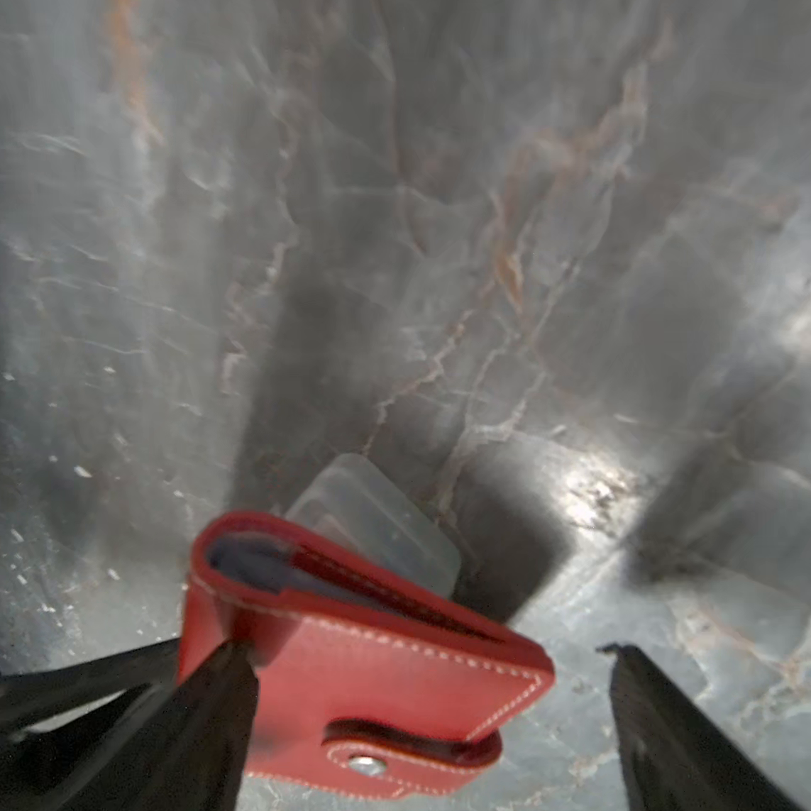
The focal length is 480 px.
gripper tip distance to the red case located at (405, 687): 8 mm.
